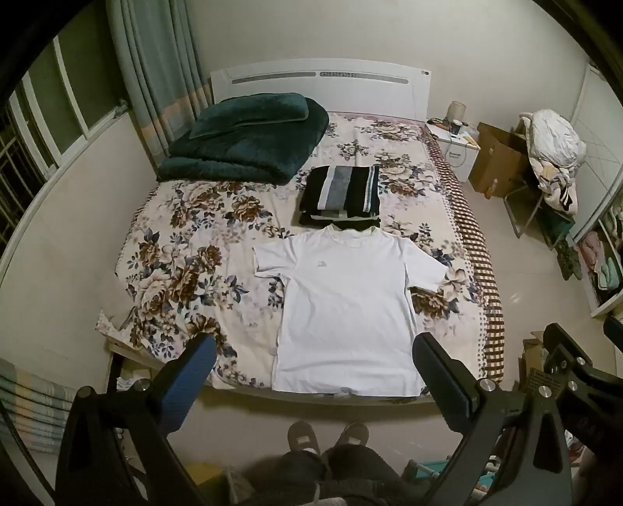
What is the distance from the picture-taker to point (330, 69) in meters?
1.362

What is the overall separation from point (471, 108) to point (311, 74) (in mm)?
1397

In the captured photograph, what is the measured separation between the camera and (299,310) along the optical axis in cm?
70.6

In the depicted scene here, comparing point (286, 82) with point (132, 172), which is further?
point (286, 82)

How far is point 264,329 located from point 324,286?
235 mm

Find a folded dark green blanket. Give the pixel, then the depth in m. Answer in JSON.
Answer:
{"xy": [249, 140], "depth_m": 1.043}

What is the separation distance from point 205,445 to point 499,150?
277.5 centimetres

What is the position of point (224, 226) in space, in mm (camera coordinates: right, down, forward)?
(-369, -149, 938)

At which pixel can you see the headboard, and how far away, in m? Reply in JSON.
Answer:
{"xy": [323, 83], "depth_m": 1.465}

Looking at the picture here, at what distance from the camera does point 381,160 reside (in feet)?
3.863

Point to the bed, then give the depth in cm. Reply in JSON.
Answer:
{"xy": [175, 241], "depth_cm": 90.2}

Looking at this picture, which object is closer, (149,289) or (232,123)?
(149,289)

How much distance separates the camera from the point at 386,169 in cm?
89.0

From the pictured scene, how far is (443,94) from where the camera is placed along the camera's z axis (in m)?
1.382

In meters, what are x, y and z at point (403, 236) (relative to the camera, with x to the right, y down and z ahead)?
(0.252, -0.074, 0.629)

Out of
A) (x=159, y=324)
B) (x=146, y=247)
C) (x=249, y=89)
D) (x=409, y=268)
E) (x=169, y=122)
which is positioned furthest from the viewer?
(x=249, y=89)

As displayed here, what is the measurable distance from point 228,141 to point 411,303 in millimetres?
1125

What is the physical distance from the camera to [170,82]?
42.82 inches

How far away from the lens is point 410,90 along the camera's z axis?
1391mm

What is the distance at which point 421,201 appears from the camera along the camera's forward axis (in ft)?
2.408
